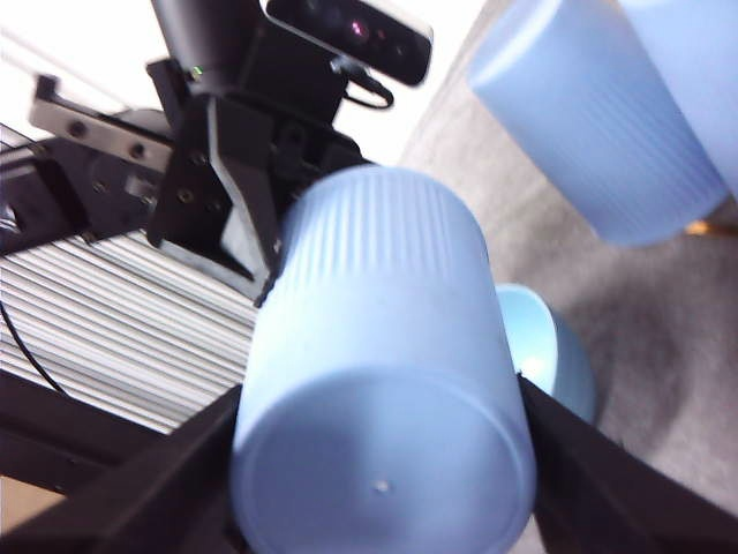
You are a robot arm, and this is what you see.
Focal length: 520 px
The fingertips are 0.161 meters off the table.
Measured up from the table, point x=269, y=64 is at 0.219 meters.
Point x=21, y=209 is 0.275 meters above the table.
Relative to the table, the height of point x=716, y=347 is 0.000 meters.
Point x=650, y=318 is 0.000 meters above the table.
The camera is 0.217 meters above the table.
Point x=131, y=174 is 0.246 meters above the table.
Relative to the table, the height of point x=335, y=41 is 0.204 meters.
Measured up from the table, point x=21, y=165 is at 0.282 meters.
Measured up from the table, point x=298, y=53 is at 0.212 meters.
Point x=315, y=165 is 0.188 meters above the table.
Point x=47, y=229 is 0.264 meters above the table.
